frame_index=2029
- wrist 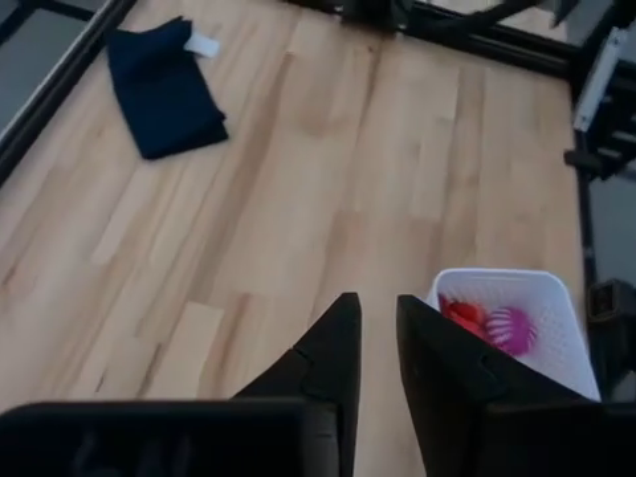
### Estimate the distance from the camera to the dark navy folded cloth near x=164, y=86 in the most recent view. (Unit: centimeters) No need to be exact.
60

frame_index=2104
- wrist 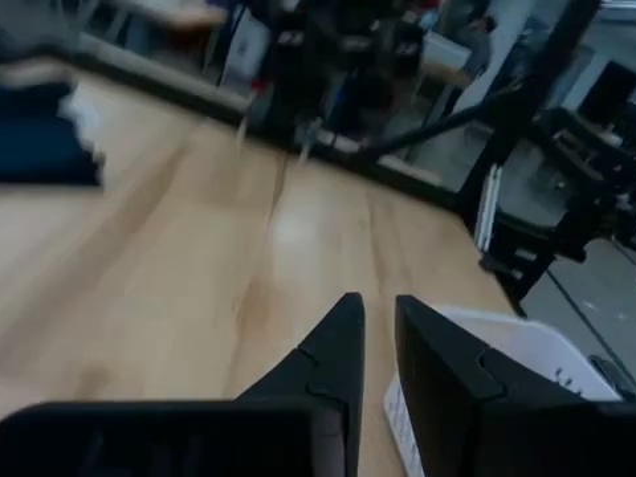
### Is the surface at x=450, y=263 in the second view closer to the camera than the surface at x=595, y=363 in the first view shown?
no

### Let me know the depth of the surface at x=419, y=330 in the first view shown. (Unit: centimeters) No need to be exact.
8

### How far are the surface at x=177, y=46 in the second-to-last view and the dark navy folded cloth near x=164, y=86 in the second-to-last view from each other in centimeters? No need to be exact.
7

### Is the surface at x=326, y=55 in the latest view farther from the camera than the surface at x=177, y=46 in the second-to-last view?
no

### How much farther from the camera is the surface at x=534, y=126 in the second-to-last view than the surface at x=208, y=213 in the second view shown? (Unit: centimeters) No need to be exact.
20

